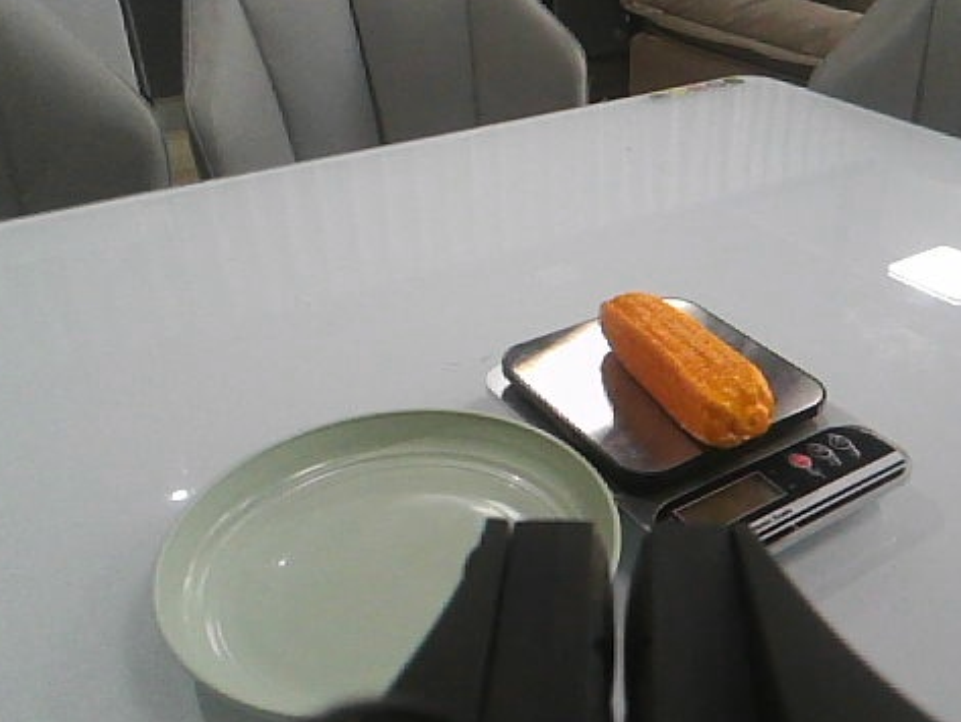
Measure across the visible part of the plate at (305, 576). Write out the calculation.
Actual size ≈ 19.4 cm
Opposite edges: (175, 651), (561, 443)
Apparent size = sqrt((561 - 175)^2 + (651 - 443)^2) = 438 px
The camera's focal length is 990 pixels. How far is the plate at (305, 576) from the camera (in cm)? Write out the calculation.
Depth = focal length * actual size / apparent size = 990 * 19.4 / 438 = 43.8 cm
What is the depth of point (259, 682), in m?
0.40
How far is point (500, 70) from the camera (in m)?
1.24
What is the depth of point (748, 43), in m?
1.78
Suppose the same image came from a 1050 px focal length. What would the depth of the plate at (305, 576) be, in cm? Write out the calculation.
Depth = focal length * actual size / apparent size = 1050 * 19.4 / 438 = 46.5 cm
